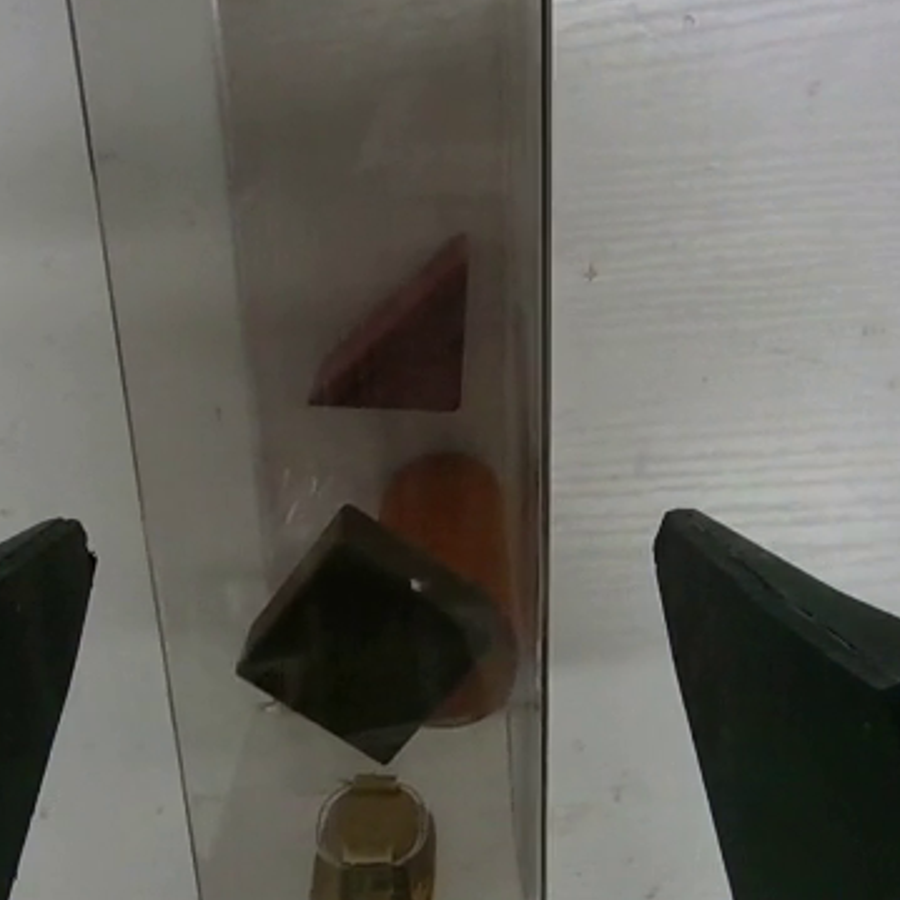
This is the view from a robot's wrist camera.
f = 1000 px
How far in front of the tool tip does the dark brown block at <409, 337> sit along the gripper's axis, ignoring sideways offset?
2.5 inches
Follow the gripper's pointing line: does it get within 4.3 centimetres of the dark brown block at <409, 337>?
yes
